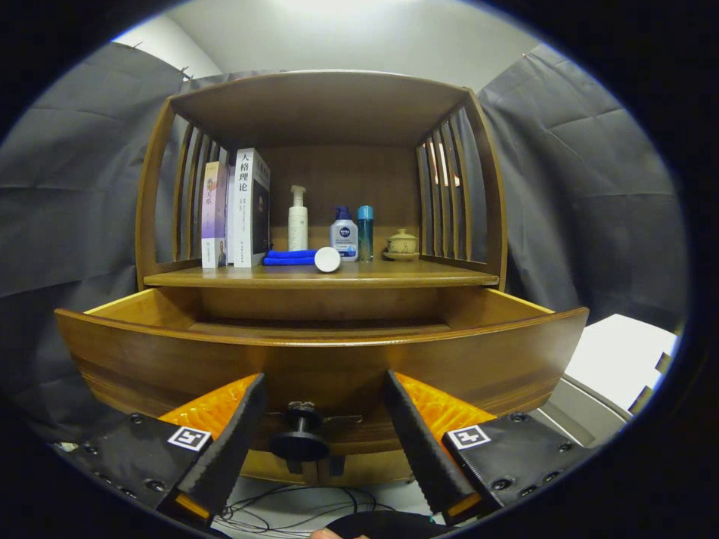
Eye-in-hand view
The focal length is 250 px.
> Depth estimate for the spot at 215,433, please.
It's 6.4 cm away.
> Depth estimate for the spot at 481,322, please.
It's 33.3 cm away.
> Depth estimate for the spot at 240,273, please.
It's 33.8 cm away.
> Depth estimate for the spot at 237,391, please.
It's 10.6 cm away.
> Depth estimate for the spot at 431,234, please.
It's 61.5 cm away.
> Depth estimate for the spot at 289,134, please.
It's 51.7 cm away.
